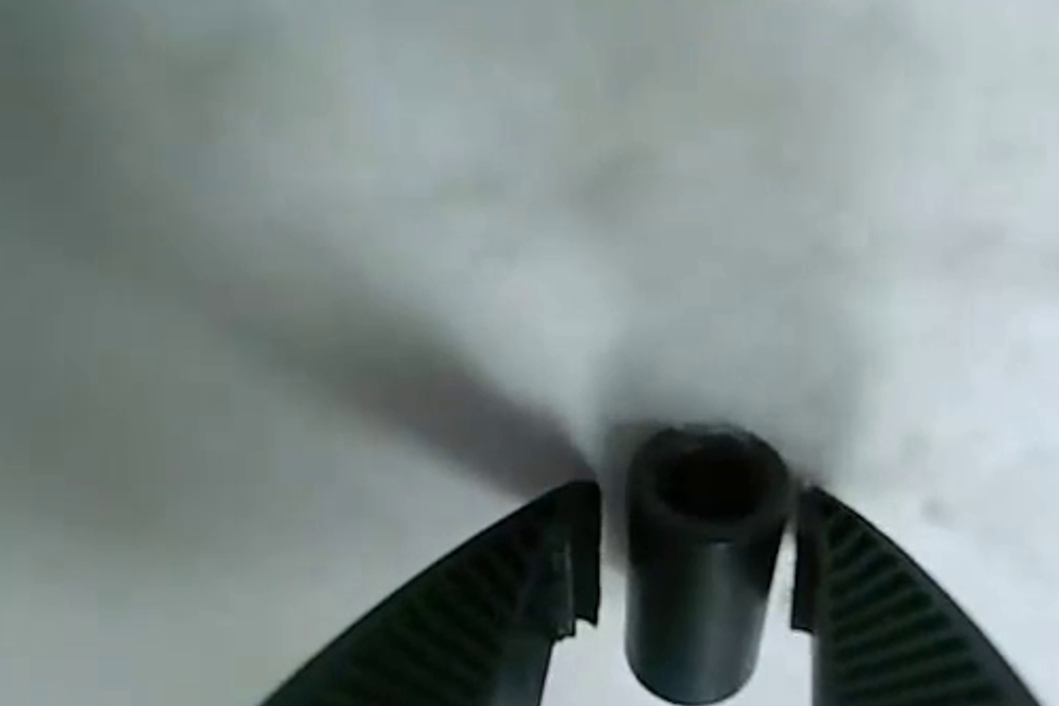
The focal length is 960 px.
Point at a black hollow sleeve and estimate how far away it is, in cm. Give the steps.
Pixel: (711, 490)
Edge pixels: (710, 428), (710, 702)
Apparent size = 702 - 428 = 274 px
True size ≈ 4.0 cm
Distance = focal length * true size / apparent size = 960 * 4.0 / 274 = 14.0 cm
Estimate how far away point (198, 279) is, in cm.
12.3
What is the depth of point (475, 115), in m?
0.107
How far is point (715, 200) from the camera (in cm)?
11.2
